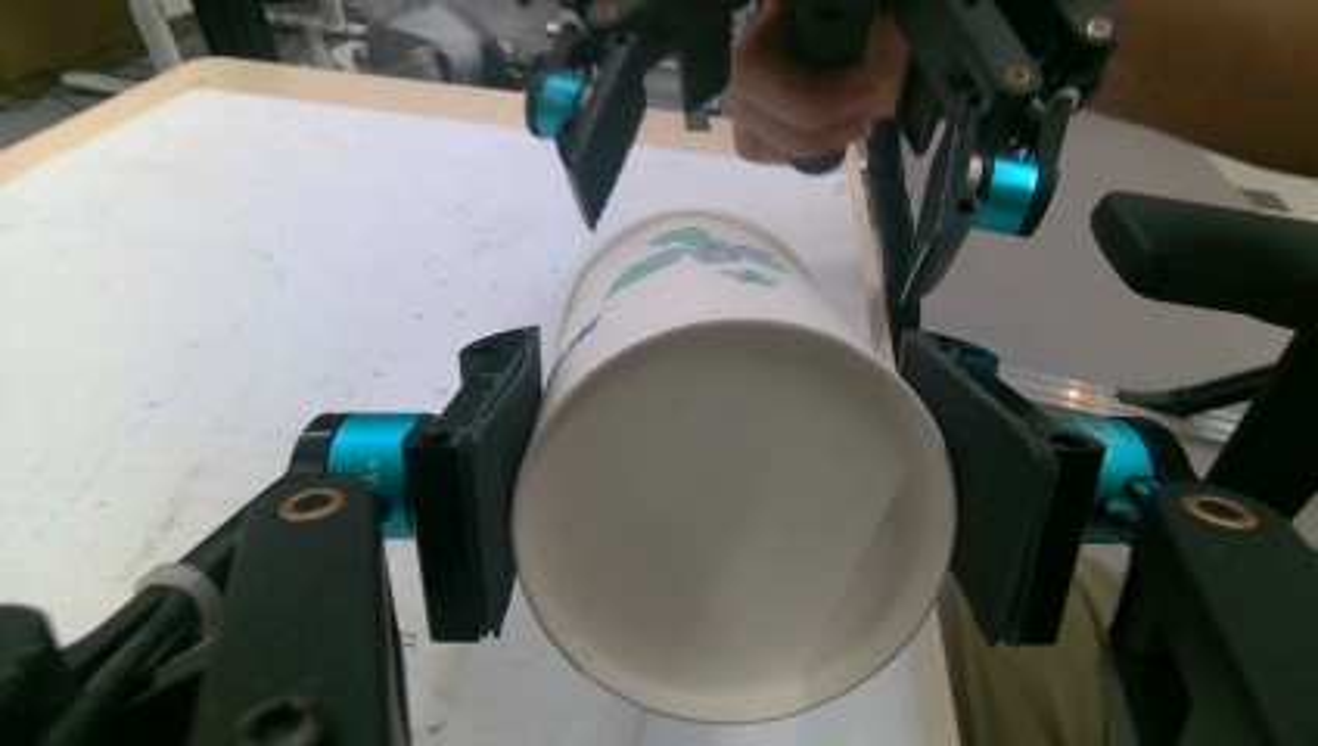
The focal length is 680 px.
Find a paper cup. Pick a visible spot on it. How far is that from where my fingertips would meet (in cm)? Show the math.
Where the fingertips would meet: pixel (716, 417), depth ≈ 11.4 cm
Paper cup: pixel (735, 505), depth ≈ 8.1 cm
Forward = object depth − fingertip depth = 8.1 − 11.4 = -3.3 cm
Right of the fingertips ≈ -0.1 cm
Down from the fingertips ≈ 0.8 cm
Distance = √(forward² + right² + down²) = √((-3.3)² + (-0.1)² + 0.8²) = 3.4 cm
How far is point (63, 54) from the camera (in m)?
1.984
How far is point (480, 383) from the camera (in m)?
0.087
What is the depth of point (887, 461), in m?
0.079
